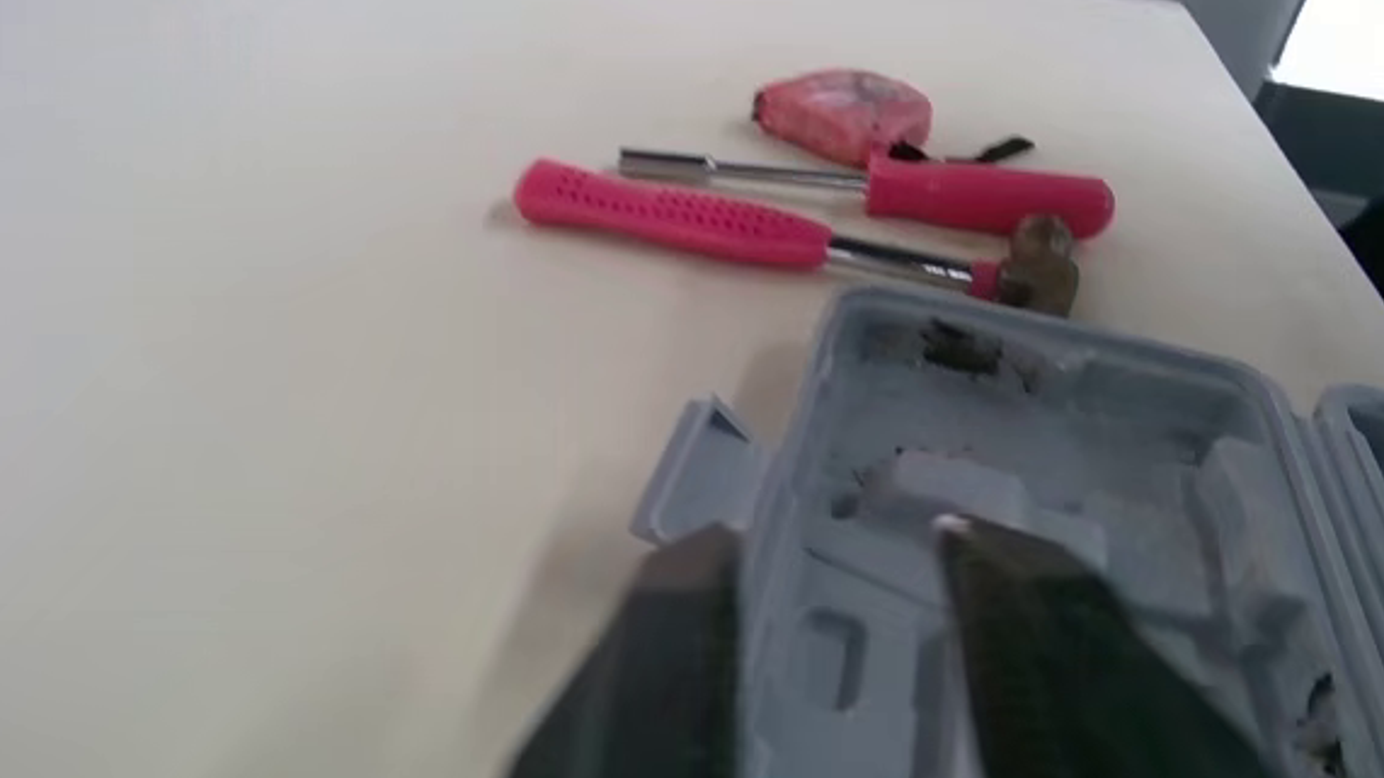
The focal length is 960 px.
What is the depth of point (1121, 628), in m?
0.08
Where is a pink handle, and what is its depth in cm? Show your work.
Location: (556, 195)
Opposite edges: (518, 186), (824, 250)
Apparent size = √((824 − 518)² + (250 − 186)²) = 313 px
Actual size ≈ 10.0 cm
Distance = focal length × actual size / apparent size = 960 × 10.0 / 313 = 30.7 cm
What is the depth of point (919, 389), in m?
0.24
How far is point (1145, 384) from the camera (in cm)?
24.4
